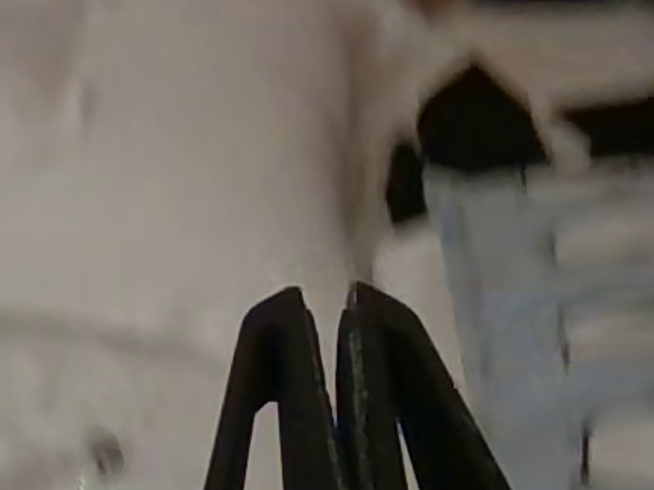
Q1. Let me know the depth of the spot at pixel [152, 113].
A: 221.1 cm
B: 102.9 cm
C: 47.9 cm
D: 474.9 cm
A1. B: 102.9 cm

Q2. What distance is the spot at pixel [97, 34] from the camera at?
A: 119.2 cm
B: 79.5 cm
C: 178.6 cm
D: 53.1 cm
A2. A: 119.2 cm

Q3. Which sits closer to the camera, the spot at pixel [583, 249] or the spot at pixel [323, 62], in this frame?
A: the spot at pixel [583, 249]
B: the spot at pixel [323, 62]
A3. A: the spot at pixel [583, 249]

Q4. What's the depth of the spot at pixel [477, 150] in this frame?
A: 81.6 cm
B: 119.8 cm
A4. B: 119.8 cm

Q5. For this image, determine the depth of the spot at pixel [606, 55].
A: 593.5 cm
B: 152.7 cm
C: 240.1 cm
D: 377.5 cm
A5. B: 152.7 cm

